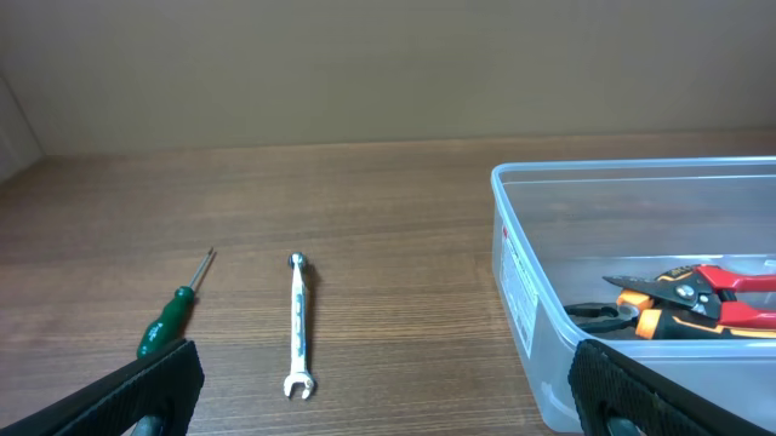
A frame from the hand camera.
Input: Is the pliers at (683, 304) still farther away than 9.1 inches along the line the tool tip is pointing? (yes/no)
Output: No.
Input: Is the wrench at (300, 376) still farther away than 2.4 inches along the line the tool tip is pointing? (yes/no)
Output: Yes.
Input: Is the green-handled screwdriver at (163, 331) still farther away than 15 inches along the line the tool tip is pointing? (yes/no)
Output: No.
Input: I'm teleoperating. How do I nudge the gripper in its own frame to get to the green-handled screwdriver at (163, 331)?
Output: Left: 0.172 meters, down: 0.135 meters, forward: 0.158 meters.
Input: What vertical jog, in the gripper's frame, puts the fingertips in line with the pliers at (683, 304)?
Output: Down: 0.112 meters.
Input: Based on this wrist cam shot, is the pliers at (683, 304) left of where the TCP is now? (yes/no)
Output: No.
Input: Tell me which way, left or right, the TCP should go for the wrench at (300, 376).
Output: Left.
